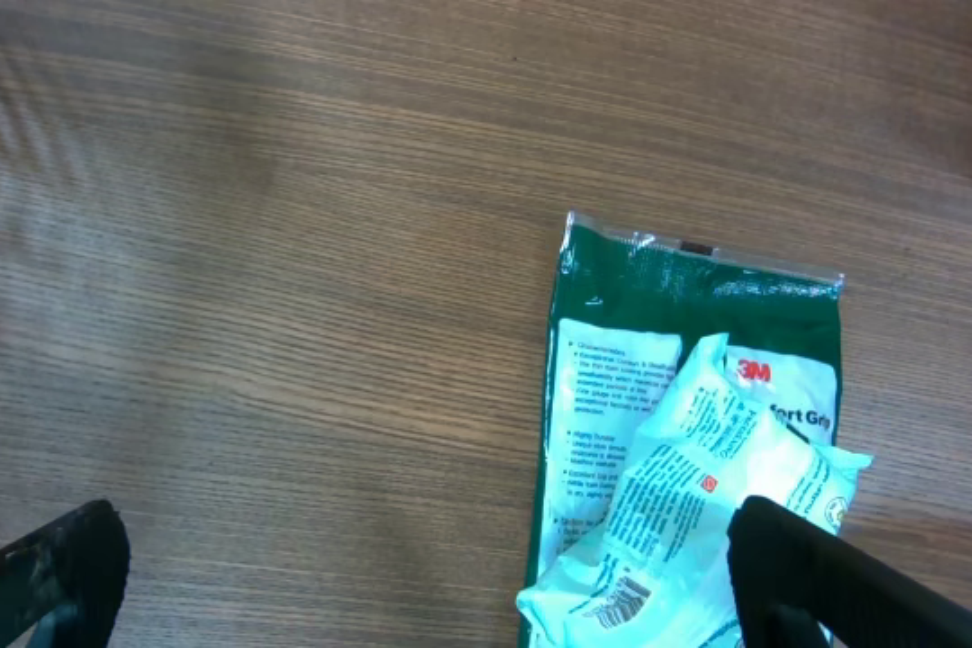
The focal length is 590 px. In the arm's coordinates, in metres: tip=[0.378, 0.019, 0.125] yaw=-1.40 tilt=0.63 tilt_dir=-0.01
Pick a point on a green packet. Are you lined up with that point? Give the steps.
Green packet: at (656, 290)
Going straight down, the gripper lands at: (384, 468)
Error right in the image ≈ 0.113 m
Error up in the image ≈ 0.073 m
Image right, in the arm's axes = (cos(yaw), sin(yaw)) = (cos(-1.40), sin(-1.40)) = (0.170, -0.985)
Image up, in the arm's axes = (-sin(yaw), cos(yaw)) = (0.985, 0.170)
Move = error right · image right + error up · image up = 0.113 · (0.170, -0.985) + 0.073 · (0.985, 0.170) = (0.091, -0.099) m
Goal = tip + move = (0.378, 0.019) + (0.091, -0.099) = (0.469, -0.080) m
Length of the move = √(0.091² + (-0.099)²) = 0.134 m
Lined up (within 0.02 m)? 0.134 ≥ 0.02, so no
